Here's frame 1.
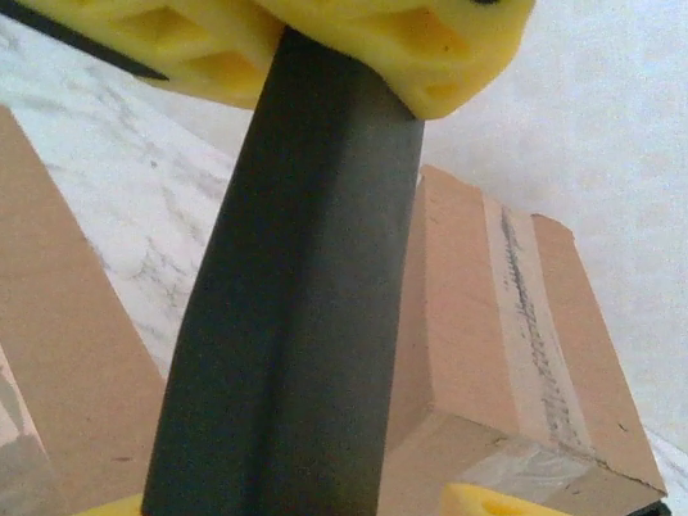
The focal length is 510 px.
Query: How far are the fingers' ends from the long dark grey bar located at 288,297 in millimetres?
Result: 56
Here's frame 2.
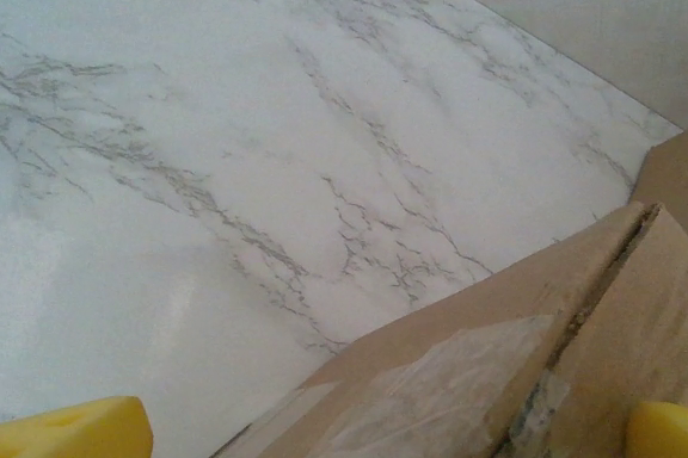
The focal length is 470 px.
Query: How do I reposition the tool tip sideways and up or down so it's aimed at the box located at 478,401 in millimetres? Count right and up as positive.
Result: [15, 17]
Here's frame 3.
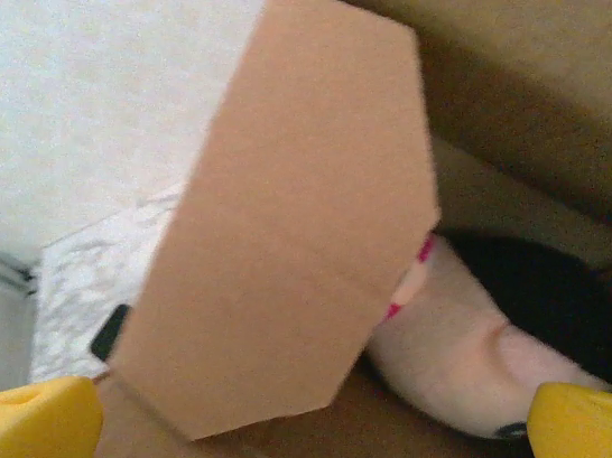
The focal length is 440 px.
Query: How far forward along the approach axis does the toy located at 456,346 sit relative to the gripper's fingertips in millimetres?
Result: 77
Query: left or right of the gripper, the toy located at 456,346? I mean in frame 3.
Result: right
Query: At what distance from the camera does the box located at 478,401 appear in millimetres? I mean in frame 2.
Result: 77
